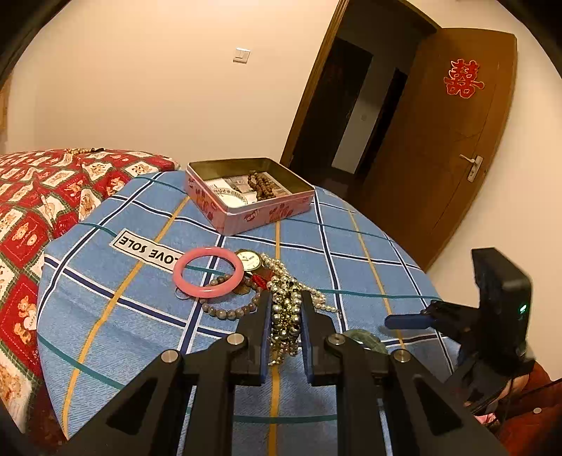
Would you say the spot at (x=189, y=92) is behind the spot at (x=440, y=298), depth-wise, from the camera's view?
Yes
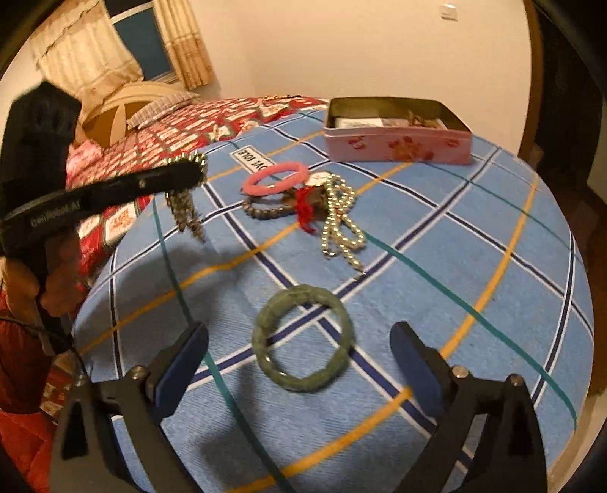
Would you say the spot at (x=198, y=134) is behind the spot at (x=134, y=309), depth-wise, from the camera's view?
Yes
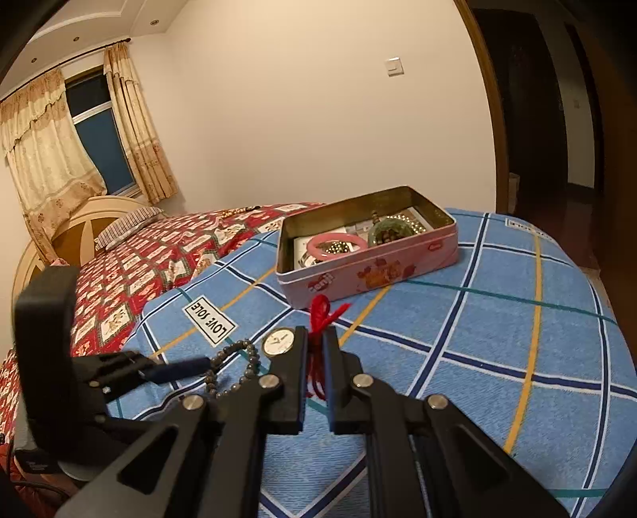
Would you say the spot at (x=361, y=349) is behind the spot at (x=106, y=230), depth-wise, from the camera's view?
No
